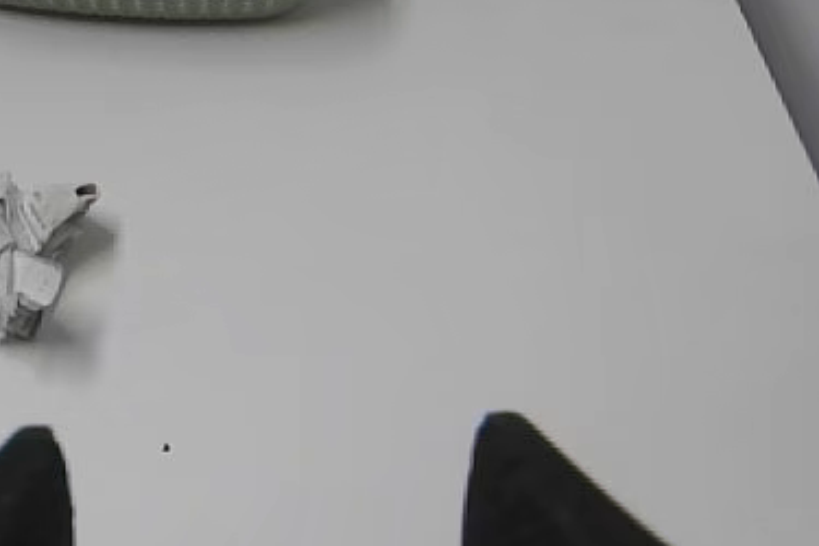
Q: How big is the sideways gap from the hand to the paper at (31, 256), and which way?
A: 83 millimeters to the left
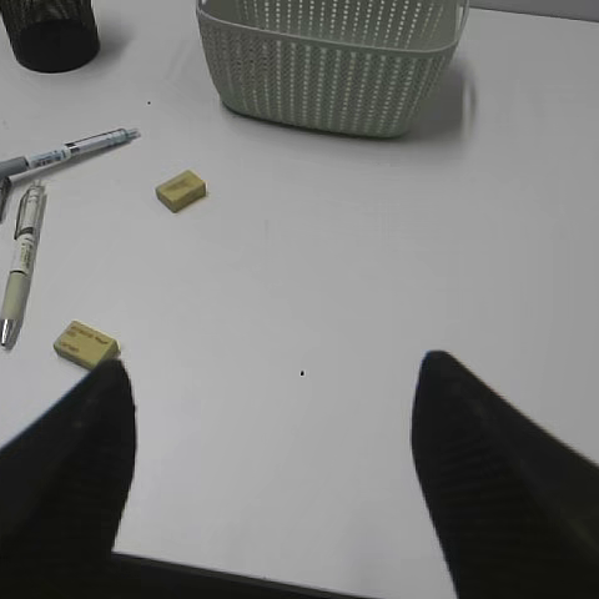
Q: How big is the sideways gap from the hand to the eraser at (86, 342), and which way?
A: 111 millimeters to the left
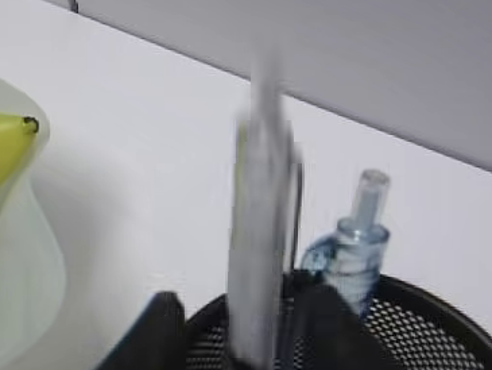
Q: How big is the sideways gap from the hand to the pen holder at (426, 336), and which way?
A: 37 millimeters to the right
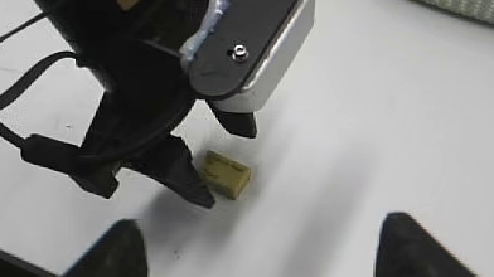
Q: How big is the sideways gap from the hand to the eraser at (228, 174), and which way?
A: 17 millimeters to the left
